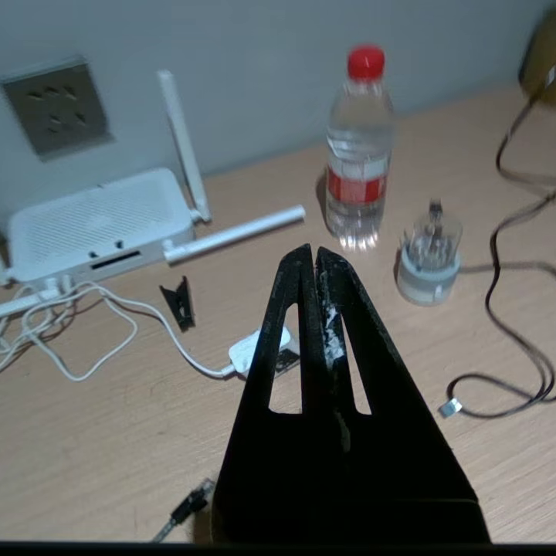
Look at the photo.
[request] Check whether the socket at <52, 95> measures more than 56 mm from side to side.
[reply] yes
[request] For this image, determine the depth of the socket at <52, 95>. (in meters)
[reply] In this image, the depth of the socket at <52, 95> is roughly 0.523 m.
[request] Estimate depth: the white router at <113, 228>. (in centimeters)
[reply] The white router at <113, 228> appears at a camera distance of 57.3 cm.
